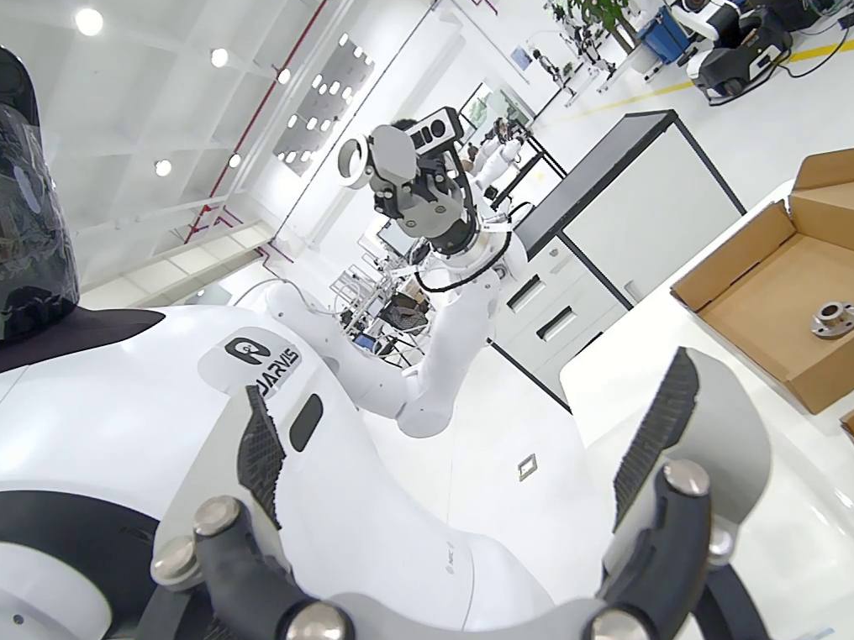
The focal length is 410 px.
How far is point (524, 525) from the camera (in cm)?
180.8
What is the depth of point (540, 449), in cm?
210.1
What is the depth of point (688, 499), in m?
0.07
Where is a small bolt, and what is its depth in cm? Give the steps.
Position in the image: (218, 512)
Endpoints: (194, 528), (237, 500)
Span in the image = sqrt((237 - 194)^2 + (528 - 500)^2) = 51 px
Actual span: about 1.0 cm
Depth = focal length * actual span / span in the image = 410 * 1.0 / 51 = 8.0 cm
